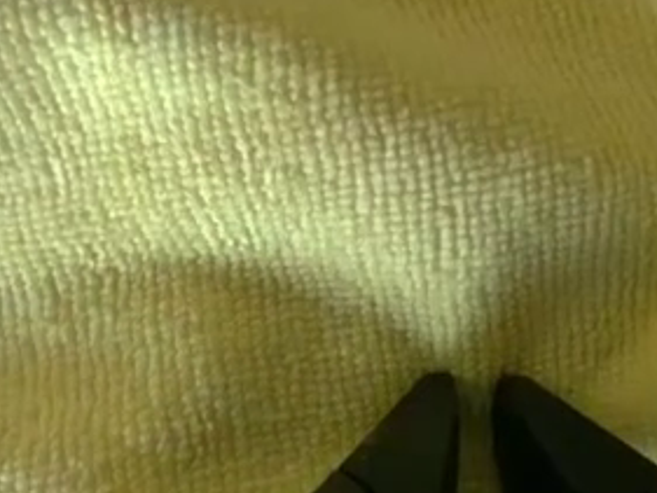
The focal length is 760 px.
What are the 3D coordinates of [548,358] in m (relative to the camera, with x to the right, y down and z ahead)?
(0.030, 0.015, 0.101)

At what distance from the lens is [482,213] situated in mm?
97

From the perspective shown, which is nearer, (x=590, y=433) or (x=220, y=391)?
(x=590, y=433)

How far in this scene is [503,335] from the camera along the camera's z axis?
0.329 ft

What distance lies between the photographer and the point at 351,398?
0.10m

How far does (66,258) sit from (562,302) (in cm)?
6.6

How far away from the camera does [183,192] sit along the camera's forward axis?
0.338 ft

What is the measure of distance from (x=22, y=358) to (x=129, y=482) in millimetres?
22

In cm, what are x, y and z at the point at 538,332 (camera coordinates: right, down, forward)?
(2.9, 1.2, 10.0)

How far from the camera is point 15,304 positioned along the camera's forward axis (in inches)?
4.15

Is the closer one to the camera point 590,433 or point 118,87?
point 590,433

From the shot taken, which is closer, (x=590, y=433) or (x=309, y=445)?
(x=590, y=433)

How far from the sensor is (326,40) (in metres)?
0.10

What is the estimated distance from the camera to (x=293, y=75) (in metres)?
0.10

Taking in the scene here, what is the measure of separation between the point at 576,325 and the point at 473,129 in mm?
30

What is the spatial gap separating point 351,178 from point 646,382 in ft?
0.16

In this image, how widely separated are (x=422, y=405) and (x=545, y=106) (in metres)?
0.04

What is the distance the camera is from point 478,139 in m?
0.10

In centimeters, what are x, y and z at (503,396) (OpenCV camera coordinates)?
(2.3, 2.0, 9.7)

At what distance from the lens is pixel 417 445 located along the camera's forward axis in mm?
79

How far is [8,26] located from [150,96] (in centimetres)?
1.9
